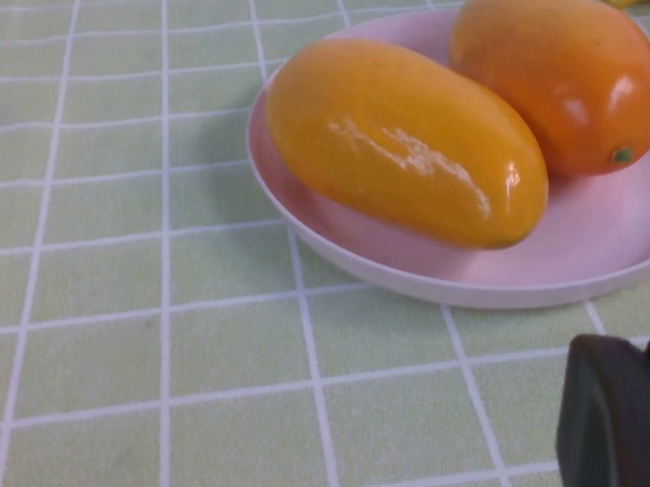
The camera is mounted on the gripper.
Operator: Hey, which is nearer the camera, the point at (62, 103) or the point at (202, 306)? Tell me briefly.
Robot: Going with the point at (202, 306).
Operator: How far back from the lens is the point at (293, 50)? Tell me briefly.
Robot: The camera is 16.0 inches from the point at (293, 50).
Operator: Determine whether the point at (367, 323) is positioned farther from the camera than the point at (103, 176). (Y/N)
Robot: N
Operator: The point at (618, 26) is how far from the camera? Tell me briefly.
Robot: Roughly 11.7 inches.
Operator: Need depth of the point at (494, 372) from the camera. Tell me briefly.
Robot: I'd estimate 10.2 inches.
